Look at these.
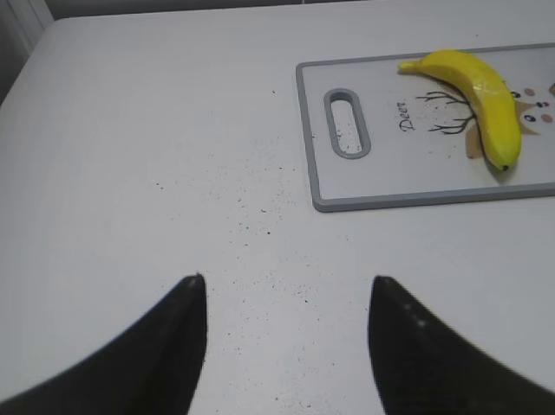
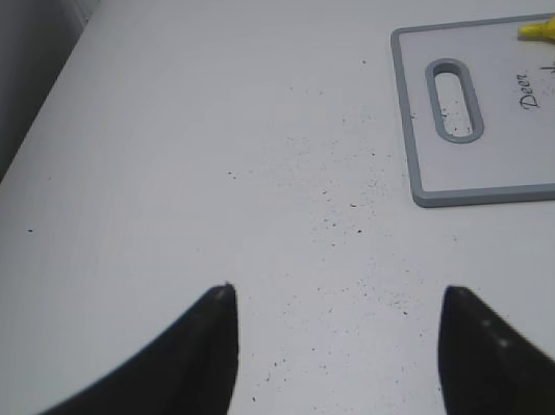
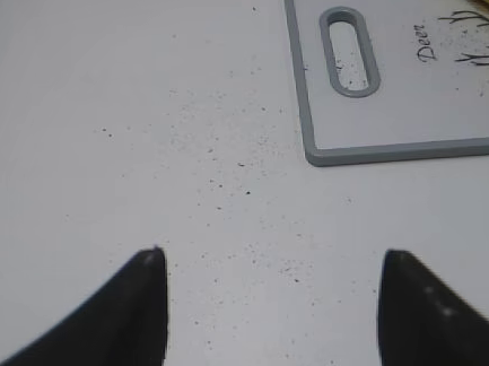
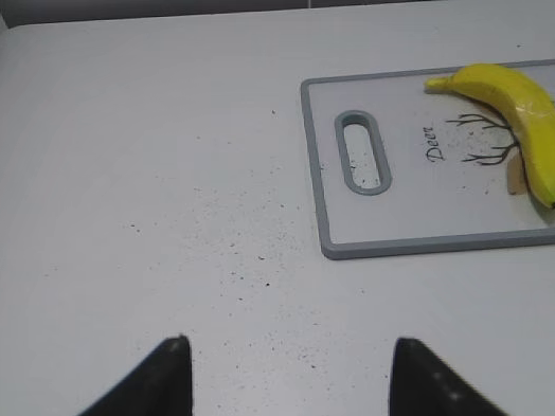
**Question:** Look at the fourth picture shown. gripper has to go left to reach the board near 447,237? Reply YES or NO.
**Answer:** NO

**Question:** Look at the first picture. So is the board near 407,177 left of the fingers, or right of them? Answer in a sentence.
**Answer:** Aligning the TCP with the board near 407,177 requires a shift to the right.

